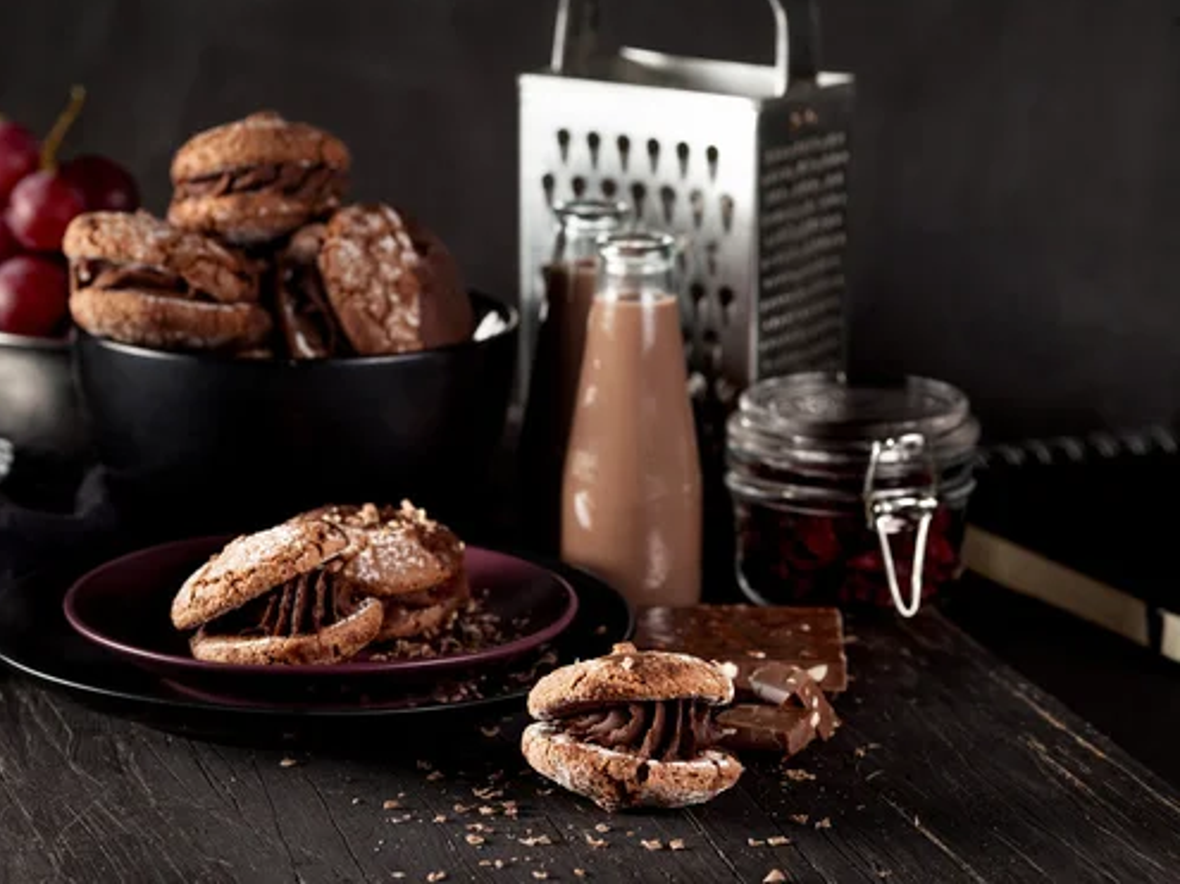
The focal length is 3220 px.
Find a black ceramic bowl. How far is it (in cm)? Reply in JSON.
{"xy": [299, 427], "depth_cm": 125.6}
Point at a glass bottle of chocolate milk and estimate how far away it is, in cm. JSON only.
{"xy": [632, 432], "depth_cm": 125.2}
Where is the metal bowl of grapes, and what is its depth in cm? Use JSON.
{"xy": [1, 277], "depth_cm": 140.2}
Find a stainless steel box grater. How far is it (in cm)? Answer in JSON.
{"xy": [702, 172], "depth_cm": 134.1}
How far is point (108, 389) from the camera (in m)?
1.280
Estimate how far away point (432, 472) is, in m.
1.292
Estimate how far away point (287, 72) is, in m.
1.808
